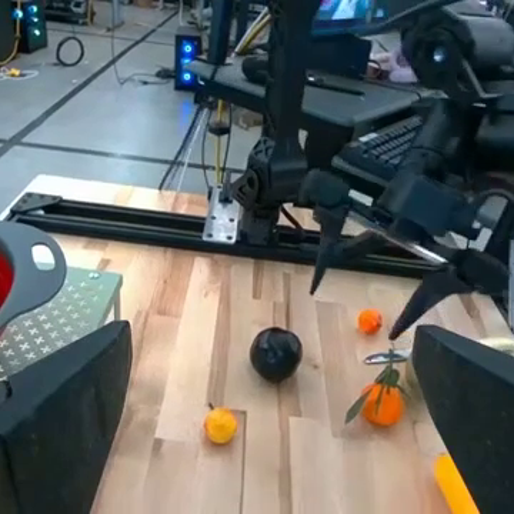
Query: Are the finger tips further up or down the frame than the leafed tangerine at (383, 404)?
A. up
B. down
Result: A. up
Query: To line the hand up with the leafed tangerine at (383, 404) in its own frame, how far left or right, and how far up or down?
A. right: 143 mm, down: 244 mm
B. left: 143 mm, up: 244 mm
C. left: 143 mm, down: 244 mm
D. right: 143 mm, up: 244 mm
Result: A. right: 143 mm, down: 244 mm
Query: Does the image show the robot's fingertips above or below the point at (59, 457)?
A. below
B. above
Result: B. above
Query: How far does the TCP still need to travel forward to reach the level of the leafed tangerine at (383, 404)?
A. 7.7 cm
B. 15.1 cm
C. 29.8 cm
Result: C. 29.8 cm
